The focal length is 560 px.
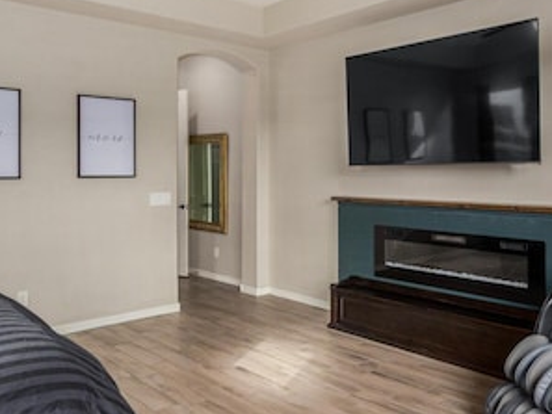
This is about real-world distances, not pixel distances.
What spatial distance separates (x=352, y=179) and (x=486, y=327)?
183cm

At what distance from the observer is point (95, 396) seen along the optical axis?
158cm

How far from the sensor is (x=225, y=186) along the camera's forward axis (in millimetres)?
6392

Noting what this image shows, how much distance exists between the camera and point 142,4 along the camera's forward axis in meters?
4.28

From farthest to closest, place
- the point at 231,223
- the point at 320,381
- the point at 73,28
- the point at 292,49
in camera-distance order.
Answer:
the point at 231,223 > the point at 292,49 > the point at 73,28 > the point at 320,381

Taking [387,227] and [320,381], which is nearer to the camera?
[320,381]

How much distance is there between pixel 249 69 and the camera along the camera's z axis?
552 centimetres

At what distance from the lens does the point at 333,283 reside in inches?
196

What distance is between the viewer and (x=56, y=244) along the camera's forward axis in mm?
4459

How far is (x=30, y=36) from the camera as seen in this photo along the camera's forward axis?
4.20m

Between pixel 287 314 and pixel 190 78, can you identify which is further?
pixel 190 78

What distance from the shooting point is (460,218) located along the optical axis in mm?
3933

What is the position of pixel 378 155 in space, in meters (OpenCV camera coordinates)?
(0.82, -0.42, 4.36)

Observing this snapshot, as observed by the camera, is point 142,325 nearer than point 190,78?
Yes

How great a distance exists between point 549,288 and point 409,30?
2.17m

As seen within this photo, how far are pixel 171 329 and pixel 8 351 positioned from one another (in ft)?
9.99

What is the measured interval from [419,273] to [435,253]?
8.3 inches

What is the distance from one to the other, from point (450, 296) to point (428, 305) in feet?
0.88

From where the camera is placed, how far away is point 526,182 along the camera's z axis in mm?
3645

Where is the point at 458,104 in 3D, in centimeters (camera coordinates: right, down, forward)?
(127, -71, 374)

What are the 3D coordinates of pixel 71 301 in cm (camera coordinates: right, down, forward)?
(-159, 73, 456)

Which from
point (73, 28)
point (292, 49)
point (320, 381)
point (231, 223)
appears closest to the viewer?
point (320, 381)

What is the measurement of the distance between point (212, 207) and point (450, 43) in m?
3.72
